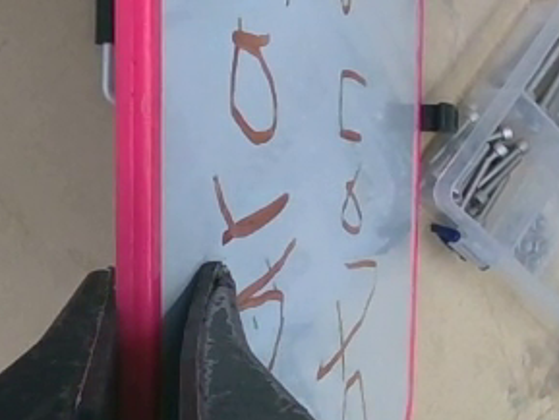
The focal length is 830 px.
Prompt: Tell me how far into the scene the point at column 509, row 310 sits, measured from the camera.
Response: Around 46.3 cm

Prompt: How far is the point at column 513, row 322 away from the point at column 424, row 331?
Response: Around 5.7 cm

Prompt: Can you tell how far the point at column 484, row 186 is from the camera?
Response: Around 42.8 cm

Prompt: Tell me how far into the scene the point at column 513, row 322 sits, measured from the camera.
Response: Around 46.5 cm

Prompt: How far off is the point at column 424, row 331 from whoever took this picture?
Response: Around 44.0 cm

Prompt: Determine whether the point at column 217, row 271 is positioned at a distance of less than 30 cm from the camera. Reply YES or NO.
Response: YES

